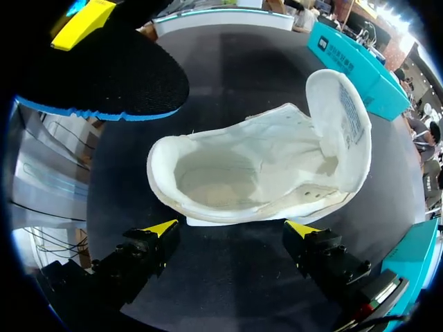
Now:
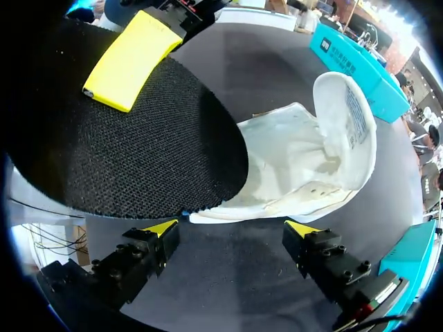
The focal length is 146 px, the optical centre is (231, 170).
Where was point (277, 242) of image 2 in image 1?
[276, 243]
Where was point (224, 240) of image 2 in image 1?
[222, 242]
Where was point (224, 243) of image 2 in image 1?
[222, 246]
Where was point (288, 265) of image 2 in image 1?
[288, 267]
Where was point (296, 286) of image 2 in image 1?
[295, 287]
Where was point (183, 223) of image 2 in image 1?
[181, 225]
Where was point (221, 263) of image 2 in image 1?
[219, 265]
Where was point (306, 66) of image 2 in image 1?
[304, 65]
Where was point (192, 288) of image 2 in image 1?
[191, 289]
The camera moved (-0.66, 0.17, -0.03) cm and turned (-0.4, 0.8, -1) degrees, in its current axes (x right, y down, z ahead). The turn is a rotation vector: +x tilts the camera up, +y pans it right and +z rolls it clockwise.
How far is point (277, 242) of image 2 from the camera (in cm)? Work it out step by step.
Same point in image 1: (276, 243)
Lens distortion: too large to triangulate
Depth by eye ≈ 17.8 cm
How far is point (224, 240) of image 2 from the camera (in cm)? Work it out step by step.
Same point in image 1: (222, 242)
Lens distortion: too large to triangulate
Depth by eye ≈ 17.8 cm
